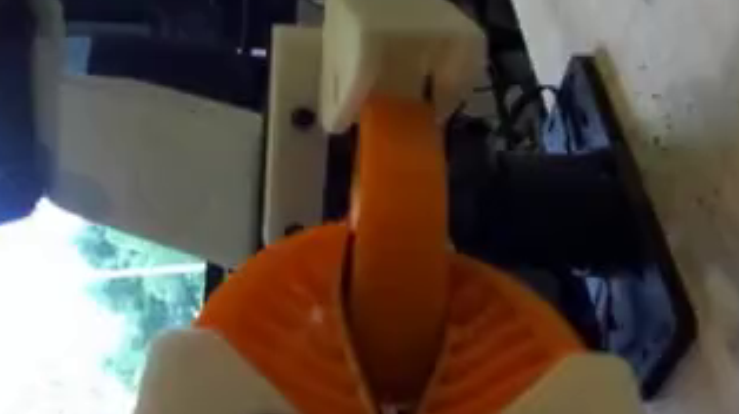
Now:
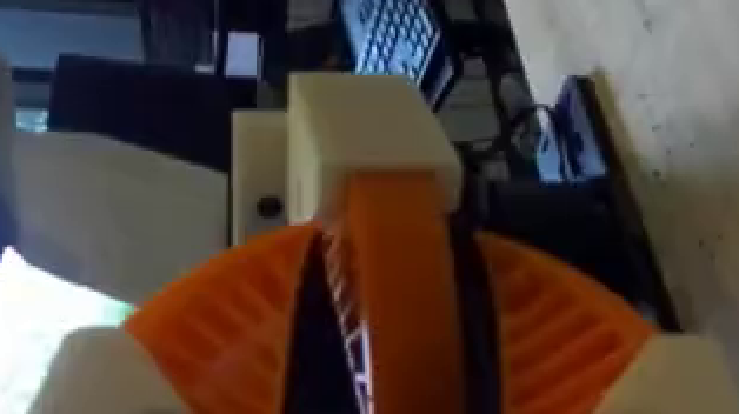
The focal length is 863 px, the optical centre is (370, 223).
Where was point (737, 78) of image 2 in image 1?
[730, 39]
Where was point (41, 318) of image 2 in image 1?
[55, 336]
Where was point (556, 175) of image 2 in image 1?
[562, 148]
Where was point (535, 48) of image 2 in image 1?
[540, 32]
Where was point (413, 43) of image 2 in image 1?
hidden
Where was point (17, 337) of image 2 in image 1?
[31, 355]
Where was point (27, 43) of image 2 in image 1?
hidden
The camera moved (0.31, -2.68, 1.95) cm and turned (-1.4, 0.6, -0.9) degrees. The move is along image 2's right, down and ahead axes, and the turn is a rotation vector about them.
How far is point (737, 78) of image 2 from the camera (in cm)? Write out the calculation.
In image 1: (730, 39)
Lens distortion: small
Without the rotation = (730, 39) rotated by (1.4, -0.6, 0.9) degrees = (724, 23)
Parallax in y = 23 - 78 = -55 px
Pixels from centre = 23 - 223 = -200 px
Depth = (focal length * move down - pixels from centre * move ahead) / parallax = (863 * (-2.68) - (-200) * 1.95) / (-55) = (-2312.84 - (-390)) / (-55) = -1922.84 / (-55) = 35.0 cm
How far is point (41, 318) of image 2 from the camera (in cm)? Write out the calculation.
In image 1: (55, 336)
Lens distortion: small
Without the rotation = (55, 336) rotated by (1.4, -0.6, 0.9) degrees = (44, 310)
Parallax in y = 310 - 318 = -8 px, too small to triangulate
Depth ~ 277.1 cm
